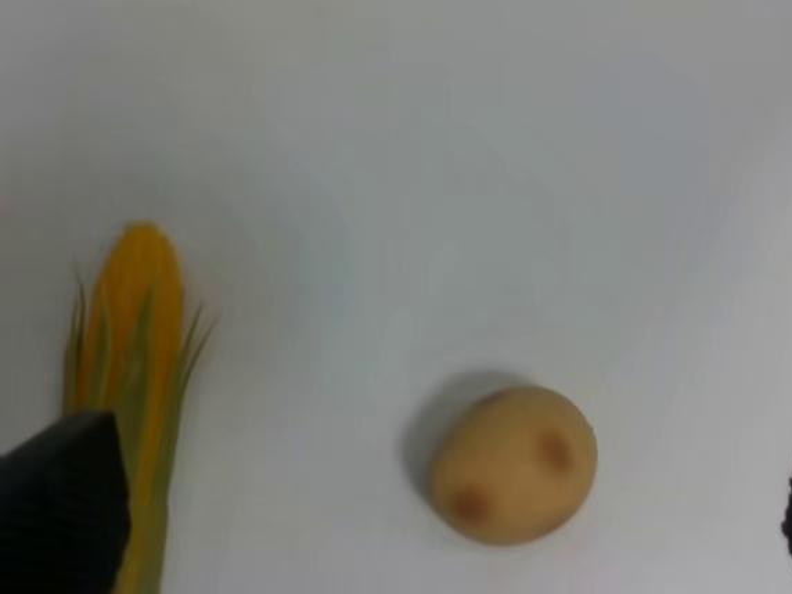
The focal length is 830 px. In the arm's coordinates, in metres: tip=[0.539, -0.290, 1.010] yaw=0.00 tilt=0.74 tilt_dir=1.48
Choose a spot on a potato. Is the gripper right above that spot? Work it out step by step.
Potato: pixel (515, 465)
Where the gripper would land: (398, 540)
Offset right in the picture ≈ 0.046 m
Offset up in the picture ≈ 0.027 m
Picture right, in the arm's axes = (cos(yaw), sin(yaw)) = (cos(0.00), sin(0.00)) = (1.000, 0.000)
Picture up, in the arm's axes = (-sin(yaw), cos(yaw)) = (0.000, 1.000)
Move = offset right × picture right + offset up × picture up = 0.046 × (1.000, 0.000) + 0.027 × (0.000, 1.000) = (0.046, 0.027) m
Goal = tip + move = (0.539, -0.290) + (0.046, 0.027) = (0.585, -0.263) m
Distance to move = √(0.046² + 0.027²) = 0.053 m
Lined up (within 0.02 m)? 0.053 ≥ 0.02, so no
